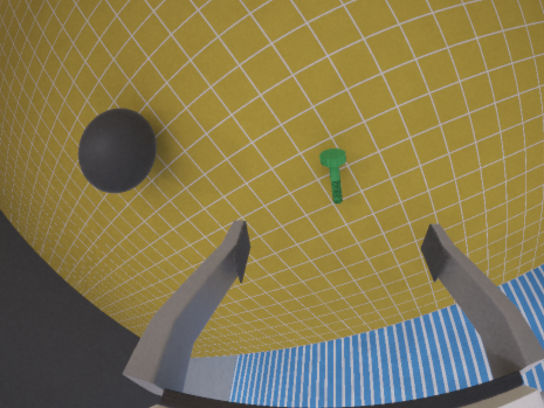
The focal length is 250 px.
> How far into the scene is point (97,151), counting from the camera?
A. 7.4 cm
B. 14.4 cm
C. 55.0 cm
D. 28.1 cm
B.
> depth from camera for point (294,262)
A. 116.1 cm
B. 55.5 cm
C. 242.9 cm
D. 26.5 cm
D.
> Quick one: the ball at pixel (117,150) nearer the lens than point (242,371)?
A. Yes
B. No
A.
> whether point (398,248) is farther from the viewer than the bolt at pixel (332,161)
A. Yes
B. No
A.
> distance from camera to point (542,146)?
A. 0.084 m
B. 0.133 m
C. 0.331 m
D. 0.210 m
B.
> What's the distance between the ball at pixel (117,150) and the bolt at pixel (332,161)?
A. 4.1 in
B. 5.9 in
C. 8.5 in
B.
